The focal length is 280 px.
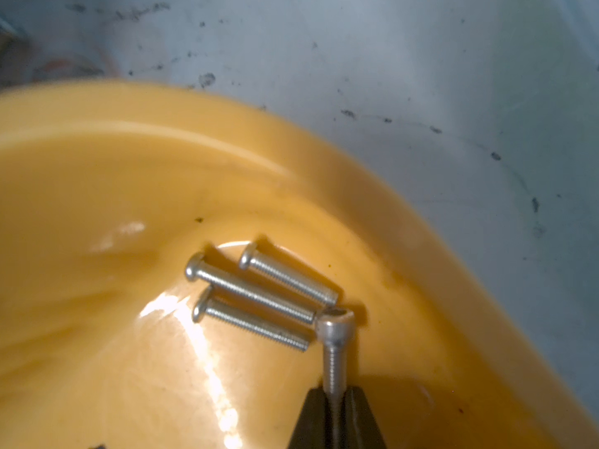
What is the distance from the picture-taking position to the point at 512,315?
92 mm

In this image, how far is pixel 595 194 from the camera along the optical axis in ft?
0.29

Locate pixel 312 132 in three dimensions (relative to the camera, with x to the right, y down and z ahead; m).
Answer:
(0.005, -0.030, 0.099)

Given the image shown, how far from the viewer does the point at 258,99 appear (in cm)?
10.1

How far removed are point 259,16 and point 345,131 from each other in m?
0.05

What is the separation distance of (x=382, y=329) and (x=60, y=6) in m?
0.15

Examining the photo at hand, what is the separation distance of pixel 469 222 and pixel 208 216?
8.9cm

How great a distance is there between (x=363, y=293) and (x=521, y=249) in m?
0.06

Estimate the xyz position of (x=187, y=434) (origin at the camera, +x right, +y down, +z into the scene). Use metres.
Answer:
(-0.038, 0.068, 0.097)

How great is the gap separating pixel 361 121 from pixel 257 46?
0.04 m

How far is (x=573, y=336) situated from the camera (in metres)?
0.09

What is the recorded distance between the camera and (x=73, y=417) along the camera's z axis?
99mm

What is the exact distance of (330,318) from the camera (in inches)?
3.38

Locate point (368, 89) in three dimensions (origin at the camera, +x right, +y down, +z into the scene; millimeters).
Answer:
(25, -44, 98)

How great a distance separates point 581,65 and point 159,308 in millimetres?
166

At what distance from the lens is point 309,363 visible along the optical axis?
0.10 meters

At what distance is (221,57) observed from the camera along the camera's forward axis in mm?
102

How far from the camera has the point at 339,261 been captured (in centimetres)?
9.3
